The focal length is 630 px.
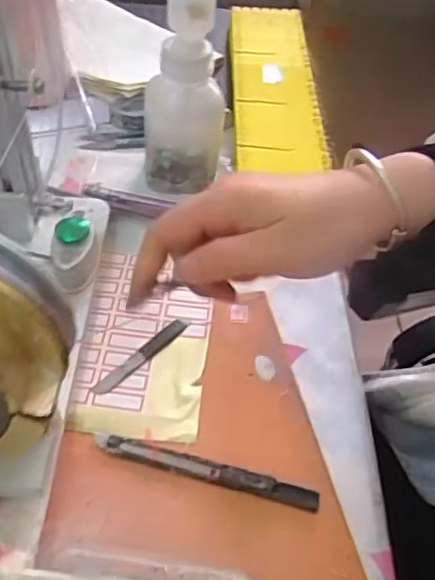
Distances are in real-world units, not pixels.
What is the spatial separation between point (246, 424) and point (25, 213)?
0.228 m

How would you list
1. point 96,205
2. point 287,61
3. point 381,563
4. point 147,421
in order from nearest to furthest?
point 381,563, point 147,421, point 96,205, point 287,61

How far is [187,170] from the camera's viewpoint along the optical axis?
514 mm

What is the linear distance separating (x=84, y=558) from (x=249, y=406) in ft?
0.420

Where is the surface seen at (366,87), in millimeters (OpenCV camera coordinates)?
(559, -760, 2272)

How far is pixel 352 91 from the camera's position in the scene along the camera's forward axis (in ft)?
7.446

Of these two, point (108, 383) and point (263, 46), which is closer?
point (108, 383)

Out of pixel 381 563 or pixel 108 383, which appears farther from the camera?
pixel 108 383

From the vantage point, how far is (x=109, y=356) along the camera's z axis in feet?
1.385

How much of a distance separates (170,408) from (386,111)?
2.211 m

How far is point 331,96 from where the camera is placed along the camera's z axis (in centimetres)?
229.6

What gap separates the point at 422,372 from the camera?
1.423ft

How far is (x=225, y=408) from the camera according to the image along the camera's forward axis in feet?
1.323

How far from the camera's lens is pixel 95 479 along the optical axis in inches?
14.52

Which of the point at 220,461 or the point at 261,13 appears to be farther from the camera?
the point at 261,13

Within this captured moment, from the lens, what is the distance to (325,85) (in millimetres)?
2259

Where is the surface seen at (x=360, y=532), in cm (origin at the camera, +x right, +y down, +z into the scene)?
(8.1, 13.5, 36.1)

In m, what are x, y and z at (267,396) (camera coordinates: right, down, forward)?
(0.033, 0.068, 0.412)

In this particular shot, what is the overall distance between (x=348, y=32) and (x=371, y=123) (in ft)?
1.631

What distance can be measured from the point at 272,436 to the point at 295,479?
1.18 inches

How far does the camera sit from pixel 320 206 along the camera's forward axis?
309 millimetres

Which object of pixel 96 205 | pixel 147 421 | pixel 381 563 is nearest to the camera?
pixel 381 563

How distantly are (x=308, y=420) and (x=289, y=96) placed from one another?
13.08 inches
